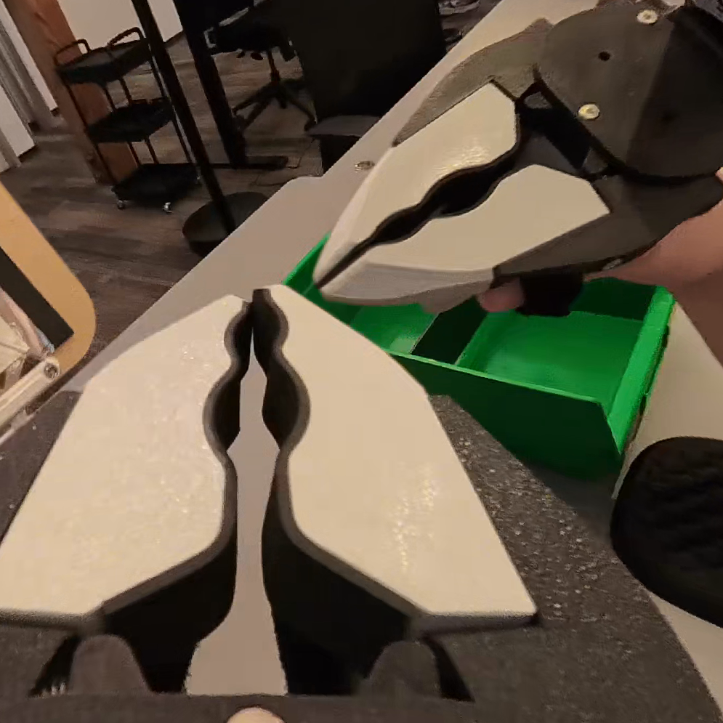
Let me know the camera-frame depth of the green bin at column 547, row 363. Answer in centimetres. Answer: ~55.3 centimetres
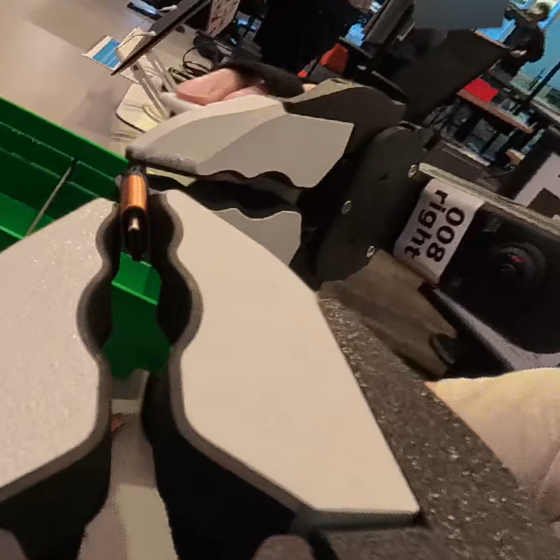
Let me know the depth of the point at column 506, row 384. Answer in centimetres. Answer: ~50.7 centimetres
